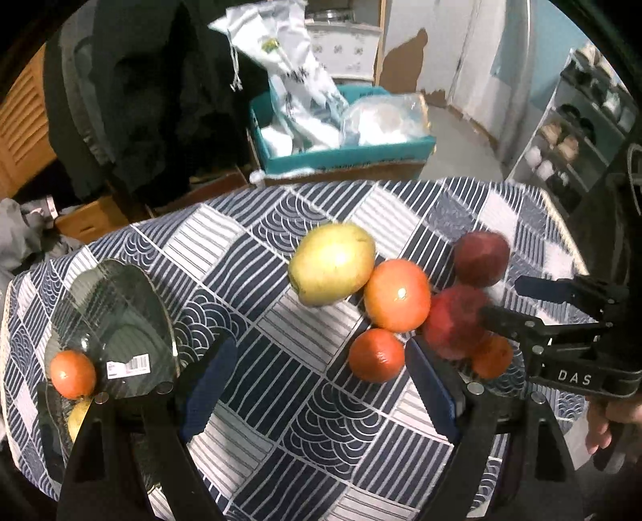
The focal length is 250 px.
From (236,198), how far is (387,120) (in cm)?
35.4

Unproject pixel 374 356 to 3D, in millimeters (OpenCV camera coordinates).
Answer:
(43, 67, 180)

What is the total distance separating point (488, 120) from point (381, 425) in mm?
1831

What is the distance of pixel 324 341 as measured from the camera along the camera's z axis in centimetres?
21.6

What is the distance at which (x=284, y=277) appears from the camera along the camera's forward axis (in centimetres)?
23.6

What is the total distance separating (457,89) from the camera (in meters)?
1.188

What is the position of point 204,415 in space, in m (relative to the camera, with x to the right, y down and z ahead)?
(-0.042, 0.054, 0.072)

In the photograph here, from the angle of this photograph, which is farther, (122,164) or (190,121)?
(190,121)

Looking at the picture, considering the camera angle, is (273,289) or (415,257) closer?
(273,289)

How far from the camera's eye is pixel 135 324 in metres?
0.215

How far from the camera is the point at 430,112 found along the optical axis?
1275mm

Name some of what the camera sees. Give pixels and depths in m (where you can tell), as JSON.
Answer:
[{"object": "small tangerine", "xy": [376, 355], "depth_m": 0.180}, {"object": "shoe rack", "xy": [582, 132]}, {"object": "glass bowl", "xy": [116, 321]}, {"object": "yellow-green fruit", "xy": [331, 263], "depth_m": 0.188}, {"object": "patterned tablecloth", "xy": [257, 249], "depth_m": 0.245}, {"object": "yellow fruit", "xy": [78, 417]}]

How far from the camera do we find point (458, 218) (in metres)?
0.299

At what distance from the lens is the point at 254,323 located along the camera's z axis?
0.204 metres

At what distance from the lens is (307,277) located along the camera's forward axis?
0.193 meters

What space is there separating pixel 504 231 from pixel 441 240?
13.5cm

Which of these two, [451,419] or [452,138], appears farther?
[452,138]

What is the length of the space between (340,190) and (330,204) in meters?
0.025
